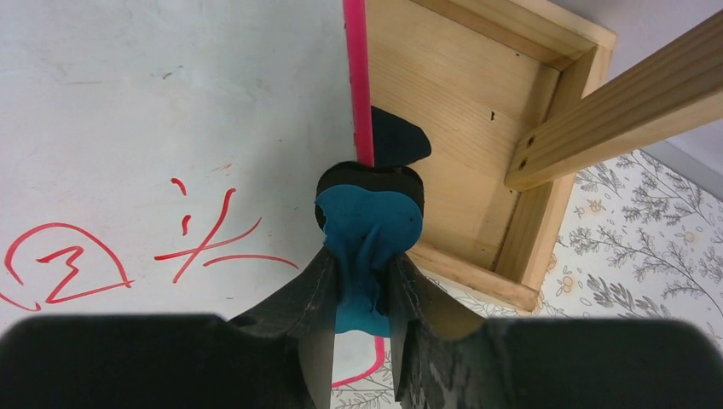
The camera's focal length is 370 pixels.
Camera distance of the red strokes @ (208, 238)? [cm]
Roughly 13.4 cm.
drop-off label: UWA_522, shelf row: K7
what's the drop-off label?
UWA_522
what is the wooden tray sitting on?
it's sitting on a white surface with a floral pattern.
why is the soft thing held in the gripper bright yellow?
it isn't yellow, it's blue with a black part.
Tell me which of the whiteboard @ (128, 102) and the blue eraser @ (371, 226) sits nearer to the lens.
The whiteboard.
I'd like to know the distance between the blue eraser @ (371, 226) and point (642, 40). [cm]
Roughly 31.1 cm.
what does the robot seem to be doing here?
it seems to be wiping marker writing off a whiteboard.
